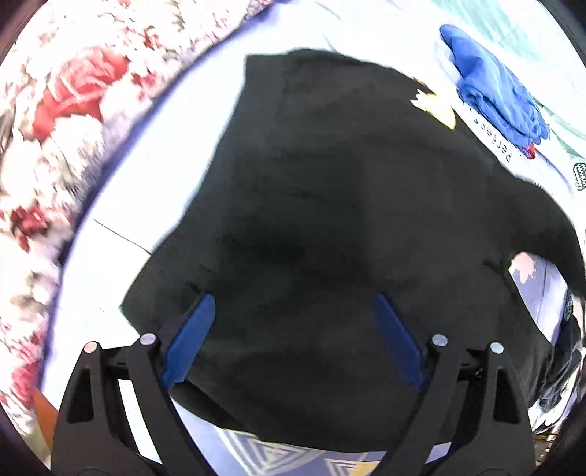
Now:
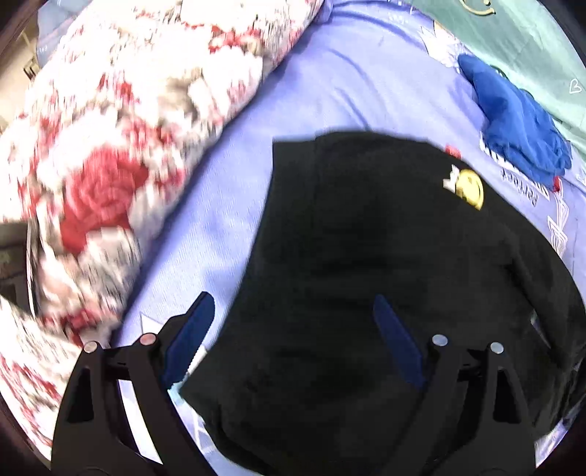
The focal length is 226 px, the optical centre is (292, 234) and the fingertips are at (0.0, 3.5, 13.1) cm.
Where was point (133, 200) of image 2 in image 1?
[109, 90]
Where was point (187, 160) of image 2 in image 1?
[165, 67]
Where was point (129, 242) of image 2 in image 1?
[96, 135]
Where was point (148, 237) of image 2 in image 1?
[115, 140]
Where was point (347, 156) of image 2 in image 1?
[317, 72]
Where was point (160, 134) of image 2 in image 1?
[146, 38]
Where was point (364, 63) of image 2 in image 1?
[343, 13]
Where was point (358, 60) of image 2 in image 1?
[338, 10]
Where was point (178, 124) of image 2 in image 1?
[163, 33]
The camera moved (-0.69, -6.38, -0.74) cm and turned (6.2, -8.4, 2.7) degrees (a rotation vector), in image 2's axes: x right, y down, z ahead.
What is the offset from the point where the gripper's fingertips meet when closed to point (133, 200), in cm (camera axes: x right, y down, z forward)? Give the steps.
In image 1: (109, 90)
Lens distortion: too large to triangulate
Estimated depth ≈ 13.9 cm
Right of the camera ≈ -12.1 cm
Down from the camera ≈ -2.6 cm
From the fingertips = (right, down, depth) - fingertips = (-12.1, -2.6, 13.9) - (0.0, 3.5, 13.1) = (-12.1, -6.1, 0.8) cm
Is that point where the fingertips would close? no
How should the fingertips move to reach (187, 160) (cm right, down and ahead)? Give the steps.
In image 1: (165, 67)
Lens distortion: too large to triangulate
Estimated depth ≈ 17.0 cm
Right of the camera ≈ -9.0 cm
Down from the camera ≈ -6.3 cm
From the fingertips = (right, down, depth) - fingertips = (-9.0, -6.3, 17.0) - (0.0, 3.5, 13.1) = (-9.0, -9.8, 3.9) cm
Is that point where the fingertips would close? no
